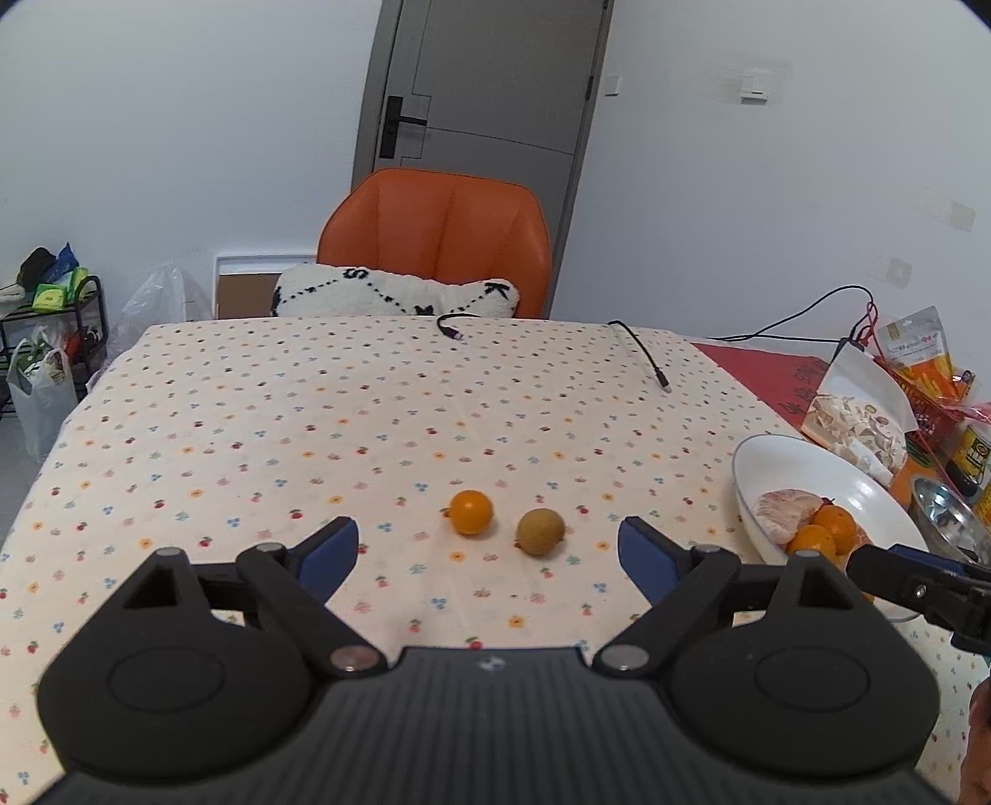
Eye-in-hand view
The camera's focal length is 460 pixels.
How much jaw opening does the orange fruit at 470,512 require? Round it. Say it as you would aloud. Three centimetres.
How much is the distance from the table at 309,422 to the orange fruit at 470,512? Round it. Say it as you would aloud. Fifteen centimetres.
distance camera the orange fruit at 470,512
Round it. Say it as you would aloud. Twenty-five centimetres.
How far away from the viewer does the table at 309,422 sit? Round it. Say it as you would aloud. Thirty-two centimetres.
